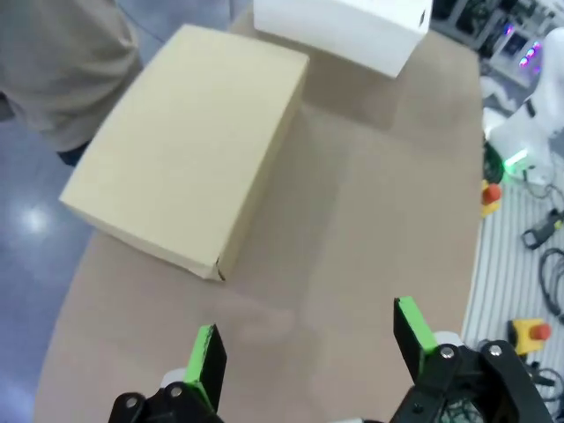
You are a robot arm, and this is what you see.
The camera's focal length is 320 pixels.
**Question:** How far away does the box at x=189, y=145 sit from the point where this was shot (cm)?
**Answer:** 36

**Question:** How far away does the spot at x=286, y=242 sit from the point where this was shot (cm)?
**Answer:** 46

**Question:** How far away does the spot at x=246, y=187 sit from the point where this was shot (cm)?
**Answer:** 35

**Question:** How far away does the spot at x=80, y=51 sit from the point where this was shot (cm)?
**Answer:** 40

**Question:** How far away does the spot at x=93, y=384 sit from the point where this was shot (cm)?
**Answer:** 36

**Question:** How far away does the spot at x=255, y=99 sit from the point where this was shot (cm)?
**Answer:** 39

